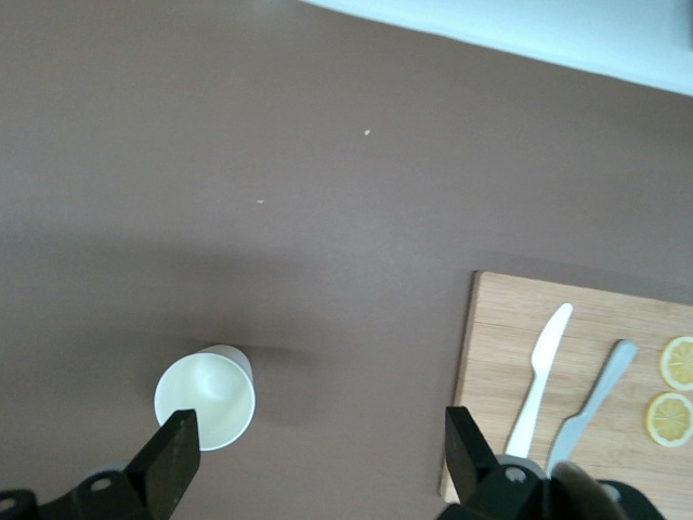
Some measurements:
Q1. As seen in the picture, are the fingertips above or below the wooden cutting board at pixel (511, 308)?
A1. The fingertips appear below the wooden cutting board at pixel (511, 308) in the picture.

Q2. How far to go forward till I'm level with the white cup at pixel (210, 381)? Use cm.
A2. 23.0 centimeters or so.

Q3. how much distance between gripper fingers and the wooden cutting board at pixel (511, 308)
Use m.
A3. I'd put it at 0.316 meters.

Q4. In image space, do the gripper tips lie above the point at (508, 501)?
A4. Yes.

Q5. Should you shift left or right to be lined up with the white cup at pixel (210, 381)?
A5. Easy: left.

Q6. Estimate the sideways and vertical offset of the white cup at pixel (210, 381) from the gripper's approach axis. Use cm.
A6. You'd move 12.0 centimeters to the left and 8.2 centimeters down.

